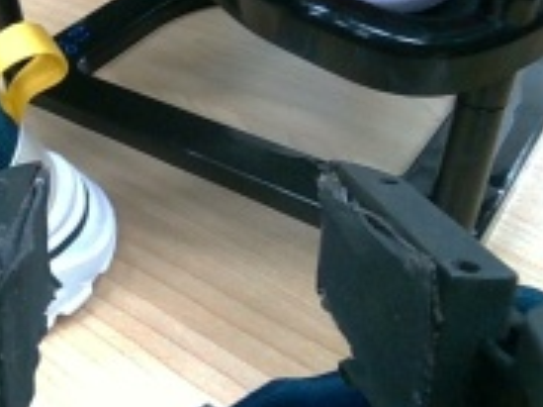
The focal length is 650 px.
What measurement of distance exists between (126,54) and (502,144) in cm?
21.5

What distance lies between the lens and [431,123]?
34.2 cm

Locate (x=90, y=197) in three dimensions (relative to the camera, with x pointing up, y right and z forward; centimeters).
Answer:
(0.2, -7.2, 25.0)

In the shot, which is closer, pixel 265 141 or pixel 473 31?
pixel 473 31

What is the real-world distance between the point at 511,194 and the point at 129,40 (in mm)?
233

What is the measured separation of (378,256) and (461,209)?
0.562 feet

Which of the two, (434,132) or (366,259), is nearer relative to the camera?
(366,259)

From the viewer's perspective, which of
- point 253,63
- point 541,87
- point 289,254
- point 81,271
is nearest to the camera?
point 81,271

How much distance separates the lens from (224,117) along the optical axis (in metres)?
0.346

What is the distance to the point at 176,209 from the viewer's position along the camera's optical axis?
0.294 metres

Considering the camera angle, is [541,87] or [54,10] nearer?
[541,87]

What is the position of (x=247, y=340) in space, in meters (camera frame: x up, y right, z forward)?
(-0.051, -0.010, 0.245)

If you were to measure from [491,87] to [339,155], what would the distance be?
0.113 meters

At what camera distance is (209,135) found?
0.315 meters

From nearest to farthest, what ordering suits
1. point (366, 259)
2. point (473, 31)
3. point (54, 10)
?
point (366, 259), point (473, 31), point (54, 10)

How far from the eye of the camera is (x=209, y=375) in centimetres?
23.3

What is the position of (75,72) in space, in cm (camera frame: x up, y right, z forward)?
(7.5, -11.2, 35.4)

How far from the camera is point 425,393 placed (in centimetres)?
8.2

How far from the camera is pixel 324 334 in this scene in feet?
0.819

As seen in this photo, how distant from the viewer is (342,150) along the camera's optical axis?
327mm

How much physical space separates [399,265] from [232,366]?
0.533ft

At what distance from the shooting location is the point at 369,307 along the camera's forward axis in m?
0.093
